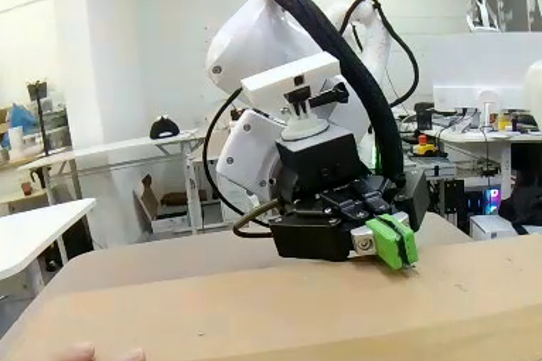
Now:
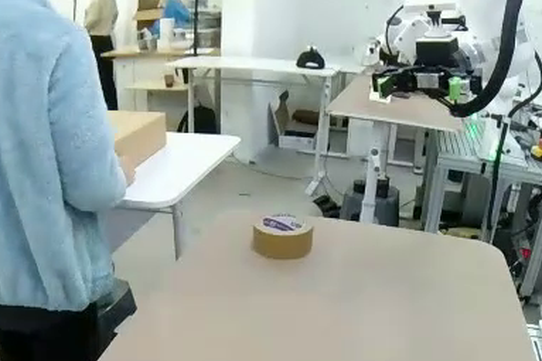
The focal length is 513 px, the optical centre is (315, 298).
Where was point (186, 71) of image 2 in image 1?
[41, 174]
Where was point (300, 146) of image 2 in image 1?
[175, 226]
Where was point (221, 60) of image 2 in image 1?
[74, 152]
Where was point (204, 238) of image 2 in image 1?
[50, 288]
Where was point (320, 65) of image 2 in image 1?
[175, 132]
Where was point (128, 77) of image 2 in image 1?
out of view
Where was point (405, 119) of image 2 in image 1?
hidden
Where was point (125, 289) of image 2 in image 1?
out of view
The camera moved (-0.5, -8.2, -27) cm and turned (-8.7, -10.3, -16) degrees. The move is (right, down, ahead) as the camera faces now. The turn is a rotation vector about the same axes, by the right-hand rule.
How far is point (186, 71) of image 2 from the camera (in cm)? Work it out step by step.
In image 1: (41, 174)
Lens distortion: too large to triangulate
Depth by eye ≈ 362.0 cm
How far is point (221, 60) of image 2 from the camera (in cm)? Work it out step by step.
In image 1: (74, 152)
Lens distortion: too large to triangulate
Depth by eye ≈ 349.8 cm
